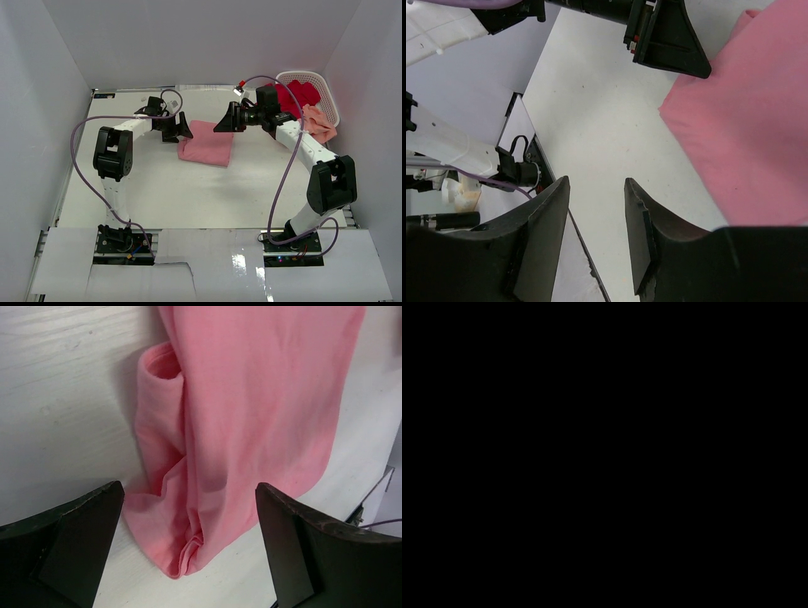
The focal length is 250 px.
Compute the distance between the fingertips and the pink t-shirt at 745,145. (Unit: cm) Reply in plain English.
approx 19.6 centimeters
